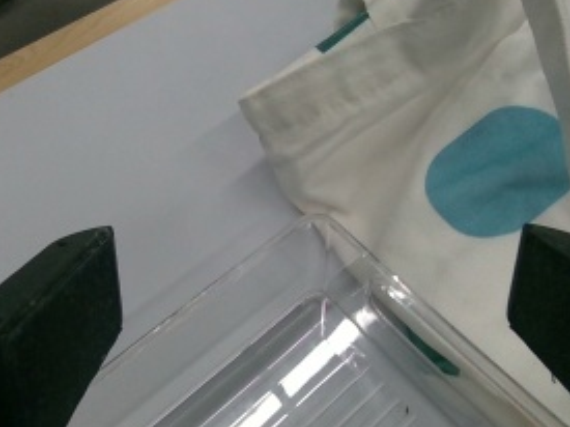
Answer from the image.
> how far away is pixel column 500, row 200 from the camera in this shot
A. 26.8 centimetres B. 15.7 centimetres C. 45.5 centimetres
A.
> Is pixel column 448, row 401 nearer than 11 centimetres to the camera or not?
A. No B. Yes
A.
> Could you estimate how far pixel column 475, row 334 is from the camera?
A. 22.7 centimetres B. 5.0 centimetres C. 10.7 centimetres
A.
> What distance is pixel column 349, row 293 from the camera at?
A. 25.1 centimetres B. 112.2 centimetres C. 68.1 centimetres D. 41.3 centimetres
A.
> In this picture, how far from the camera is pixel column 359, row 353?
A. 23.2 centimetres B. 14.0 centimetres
A.
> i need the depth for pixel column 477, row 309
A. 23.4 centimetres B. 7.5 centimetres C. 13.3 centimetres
A.
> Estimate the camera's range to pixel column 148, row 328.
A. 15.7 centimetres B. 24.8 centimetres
B.
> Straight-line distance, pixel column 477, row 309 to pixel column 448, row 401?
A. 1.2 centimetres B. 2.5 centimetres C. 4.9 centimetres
C.
